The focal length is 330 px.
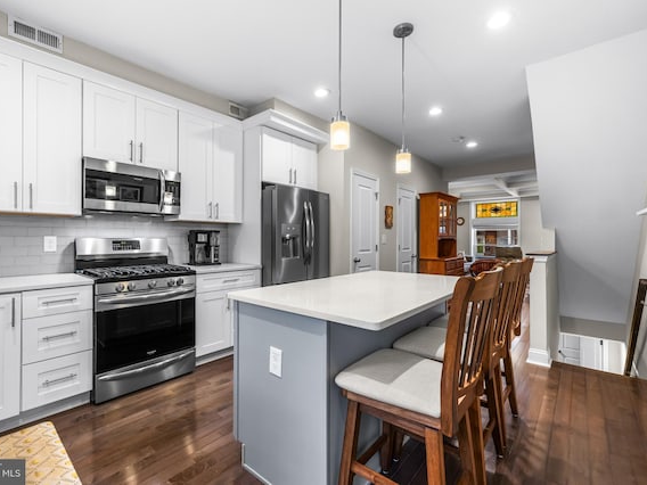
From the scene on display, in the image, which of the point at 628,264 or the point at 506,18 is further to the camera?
the point at 628,264

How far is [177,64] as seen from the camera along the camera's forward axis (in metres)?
2.99

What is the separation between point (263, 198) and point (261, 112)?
1.08 meters

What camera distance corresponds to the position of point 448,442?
1.95m

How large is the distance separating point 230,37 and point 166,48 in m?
0.59

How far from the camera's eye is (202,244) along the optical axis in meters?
3.53

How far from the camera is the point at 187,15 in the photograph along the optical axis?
235cm

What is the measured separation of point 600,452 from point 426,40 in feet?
9.76

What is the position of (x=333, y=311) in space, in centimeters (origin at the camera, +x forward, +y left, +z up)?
(136, -4, -28)

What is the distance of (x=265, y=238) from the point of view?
3542 millimetres

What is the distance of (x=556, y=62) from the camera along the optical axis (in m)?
2.96

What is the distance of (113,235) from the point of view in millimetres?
2963

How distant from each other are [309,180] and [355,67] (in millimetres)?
1452

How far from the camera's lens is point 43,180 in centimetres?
237

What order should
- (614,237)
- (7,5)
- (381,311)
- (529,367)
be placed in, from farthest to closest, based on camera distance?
1. (614,237)
2. (529,367)
3. (7,5)
4. (381,311)

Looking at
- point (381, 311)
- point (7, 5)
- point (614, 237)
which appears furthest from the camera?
point (614, 237)

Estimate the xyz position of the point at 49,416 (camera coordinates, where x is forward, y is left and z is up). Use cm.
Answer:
(222, 188, -119)

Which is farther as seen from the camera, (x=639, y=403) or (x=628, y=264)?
(x=628, y=264)

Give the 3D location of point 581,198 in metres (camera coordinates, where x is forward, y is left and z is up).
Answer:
(3.76, -2.82, 0.48)

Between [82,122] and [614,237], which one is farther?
[614,237]

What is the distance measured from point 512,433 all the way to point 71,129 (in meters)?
3.74

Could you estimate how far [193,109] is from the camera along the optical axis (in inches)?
128

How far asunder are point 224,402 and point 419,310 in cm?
174
